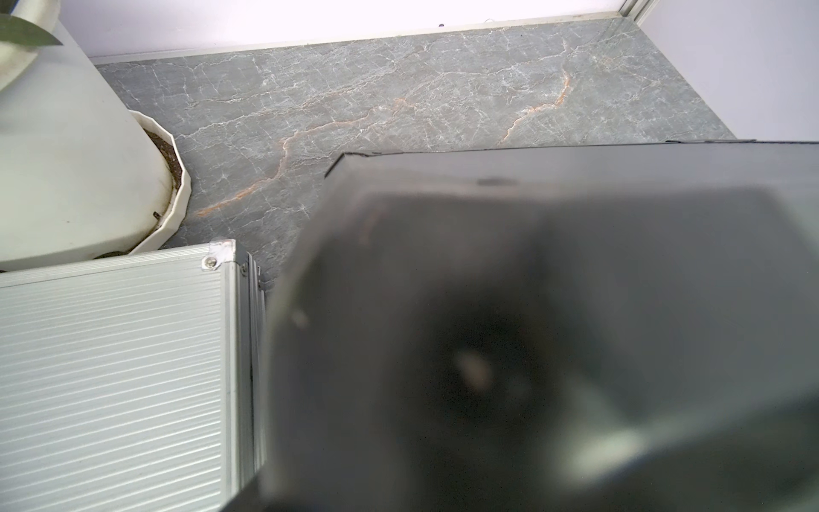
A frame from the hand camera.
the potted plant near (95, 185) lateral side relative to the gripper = left
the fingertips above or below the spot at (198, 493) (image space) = above
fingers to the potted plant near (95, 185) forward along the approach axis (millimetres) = 119
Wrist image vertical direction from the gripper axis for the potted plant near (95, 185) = up
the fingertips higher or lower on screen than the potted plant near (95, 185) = lower
